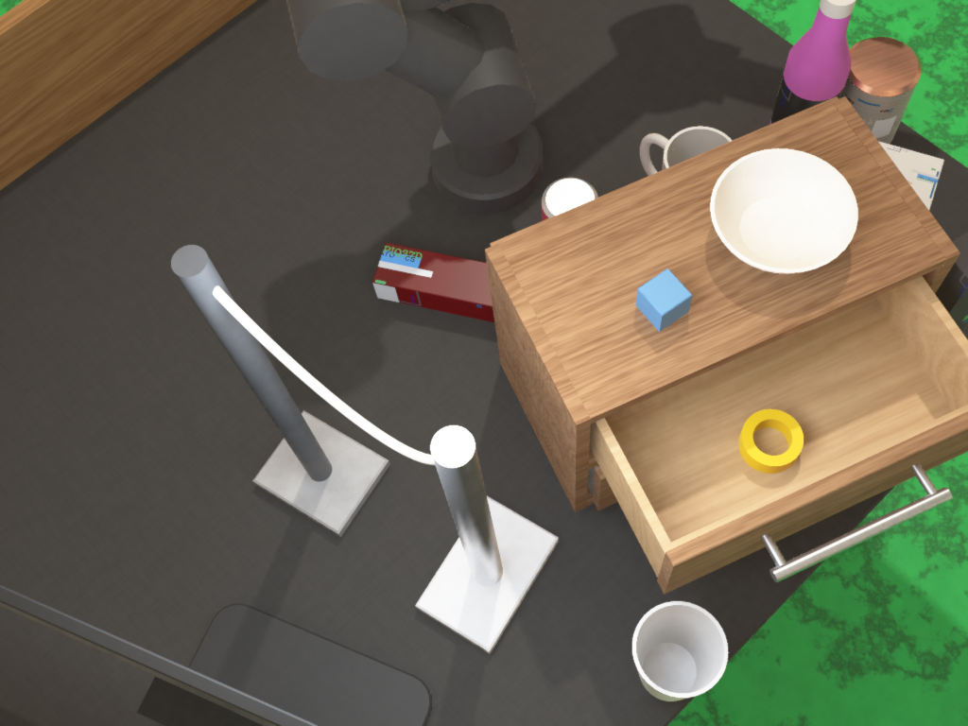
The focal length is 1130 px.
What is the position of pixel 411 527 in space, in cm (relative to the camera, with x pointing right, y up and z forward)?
(-6.8, -15.6, 106.7)

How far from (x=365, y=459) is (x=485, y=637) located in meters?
0.206

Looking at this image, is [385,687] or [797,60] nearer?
[385,687]

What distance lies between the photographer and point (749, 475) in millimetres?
937

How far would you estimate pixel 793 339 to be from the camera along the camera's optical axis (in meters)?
0.985

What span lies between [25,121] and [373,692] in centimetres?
71.7

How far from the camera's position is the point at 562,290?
0.901m

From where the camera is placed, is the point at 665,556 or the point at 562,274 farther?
the point at 562,274

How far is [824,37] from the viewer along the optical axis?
1035 millimetres

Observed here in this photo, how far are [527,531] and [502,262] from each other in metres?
0.271

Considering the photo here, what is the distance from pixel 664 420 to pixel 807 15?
1380mm

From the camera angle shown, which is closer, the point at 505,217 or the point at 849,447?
the point at 849,447

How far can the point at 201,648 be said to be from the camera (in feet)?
3.359

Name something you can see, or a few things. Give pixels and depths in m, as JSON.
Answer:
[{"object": "block", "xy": [664, 300], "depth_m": 0.859}, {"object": "can", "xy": [882, 83], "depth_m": 1.104}]

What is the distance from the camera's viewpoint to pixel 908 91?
110.5 cm

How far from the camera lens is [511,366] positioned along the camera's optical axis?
1.058 m

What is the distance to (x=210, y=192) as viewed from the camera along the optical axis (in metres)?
1.239

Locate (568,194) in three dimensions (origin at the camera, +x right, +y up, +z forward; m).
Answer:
(0.079, 0.157, 1.049)
